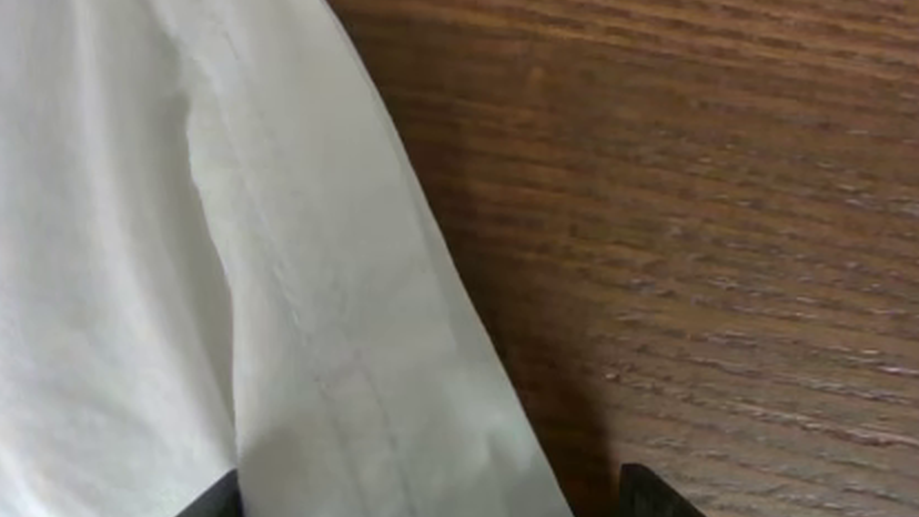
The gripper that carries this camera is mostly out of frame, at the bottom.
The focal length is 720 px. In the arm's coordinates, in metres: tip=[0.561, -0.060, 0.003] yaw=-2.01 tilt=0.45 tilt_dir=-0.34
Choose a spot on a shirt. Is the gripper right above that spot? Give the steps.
Shirt: pixel (376, 427)
Going straight down, the gripper lands at: (439, 499)
Gap right in the image ≈ -0.008 m
Gap up in the image ≈ 0.010 m
Image right, in the arm's axes = (cos(yaw), sin(yaw)) = (cos(-2.01), sin(-2.01)) = (-0.425, -0.905)
Image up, in the arm's axes = (-sin(yaw), cos(yaw)) = (0.905, -0.425)
Move = gap right · image right + gap up · image up = -0.008 · (-0.425, -0.905) + 0.010 · (0.905, -0.425) = (0.012, 0.003) m
Goal = tip + move = (0.561, -0.060) + (0.012, 0.003) = (0.573, -0.057) m
Length of the move = √(0.012² + 0.003²) = 0.012 m
Lined up (within 0.02 m)? 0.012 < 0.02, so yes
